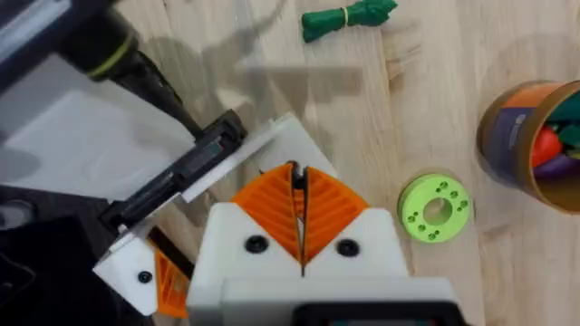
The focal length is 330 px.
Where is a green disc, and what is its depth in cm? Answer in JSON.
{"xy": [433, 207], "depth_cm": 42.9}
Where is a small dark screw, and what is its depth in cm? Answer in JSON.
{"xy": [256, 243], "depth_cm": 13.9}
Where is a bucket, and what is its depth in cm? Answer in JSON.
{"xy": [517, 114], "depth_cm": 35.0}
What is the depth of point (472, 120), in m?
0.409
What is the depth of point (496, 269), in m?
0.461
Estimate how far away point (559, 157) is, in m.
0.382
